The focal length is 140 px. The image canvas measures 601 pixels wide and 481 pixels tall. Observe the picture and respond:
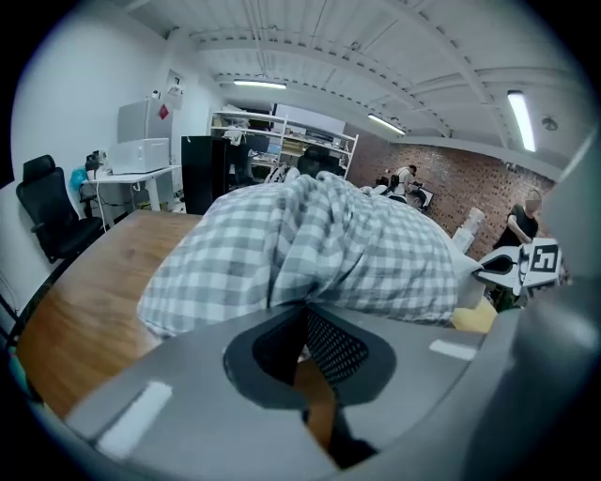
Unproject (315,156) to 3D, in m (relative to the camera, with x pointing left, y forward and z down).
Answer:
(-0.142, 1.534, -0.894)

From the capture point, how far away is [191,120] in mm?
1755

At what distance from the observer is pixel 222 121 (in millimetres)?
2666

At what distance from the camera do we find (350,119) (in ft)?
11.063

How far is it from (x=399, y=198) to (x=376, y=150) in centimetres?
460.2

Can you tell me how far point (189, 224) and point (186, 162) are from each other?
4.101 feet

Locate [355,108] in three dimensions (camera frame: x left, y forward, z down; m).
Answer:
(-1.385, 2.959, -3.352)

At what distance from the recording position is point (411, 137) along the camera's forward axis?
318.7 cm

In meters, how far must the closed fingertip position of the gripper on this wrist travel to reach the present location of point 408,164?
4.933

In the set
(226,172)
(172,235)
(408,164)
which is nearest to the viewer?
(172,235)

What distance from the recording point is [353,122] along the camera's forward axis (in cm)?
343.8

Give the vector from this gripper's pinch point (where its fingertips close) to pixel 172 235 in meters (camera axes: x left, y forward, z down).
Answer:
(0.356, 0.187, -0.048)

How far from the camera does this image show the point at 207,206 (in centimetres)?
133.4

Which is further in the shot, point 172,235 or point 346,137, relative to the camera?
point 346,137

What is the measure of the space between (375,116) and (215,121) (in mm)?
3815

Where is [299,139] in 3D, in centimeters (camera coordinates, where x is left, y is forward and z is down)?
(11.1, 302.0, -222.5)

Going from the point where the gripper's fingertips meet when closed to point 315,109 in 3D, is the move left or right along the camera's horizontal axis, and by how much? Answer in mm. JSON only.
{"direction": "right", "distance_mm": 329}

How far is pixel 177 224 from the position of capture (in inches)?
13.19

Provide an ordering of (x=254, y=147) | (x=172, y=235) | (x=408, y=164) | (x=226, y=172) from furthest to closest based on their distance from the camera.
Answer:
1. (x=408, y=164)
2. (x=254, y=147)
3. (x=226, y=172)
4. (x=172, y=235)

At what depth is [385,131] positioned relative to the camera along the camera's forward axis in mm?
3576

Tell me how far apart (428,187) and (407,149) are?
4.943 feet

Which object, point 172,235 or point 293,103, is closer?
point 172,235

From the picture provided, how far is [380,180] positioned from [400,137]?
199.4cm

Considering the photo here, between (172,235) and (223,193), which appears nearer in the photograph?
(172,235)

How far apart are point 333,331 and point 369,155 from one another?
249.97 inches

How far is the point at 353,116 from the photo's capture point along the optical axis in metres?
3.276
